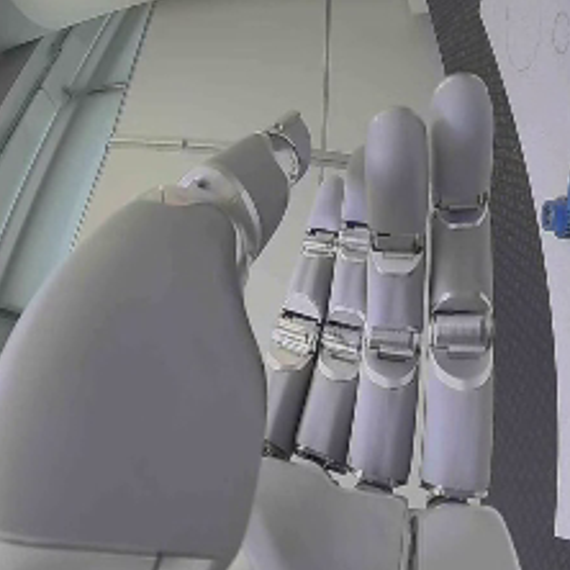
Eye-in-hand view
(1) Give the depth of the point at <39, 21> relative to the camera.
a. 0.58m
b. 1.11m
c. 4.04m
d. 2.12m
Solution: b
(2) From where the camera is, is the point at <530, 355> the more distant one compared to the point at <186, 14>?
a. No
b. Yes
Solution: a
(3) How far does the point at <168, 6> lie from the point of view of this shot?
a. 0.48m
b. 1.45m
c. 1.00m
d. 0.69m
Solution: b
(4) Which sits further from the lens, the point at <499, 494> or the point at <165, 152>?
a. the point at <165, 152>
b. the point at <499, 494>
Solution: a
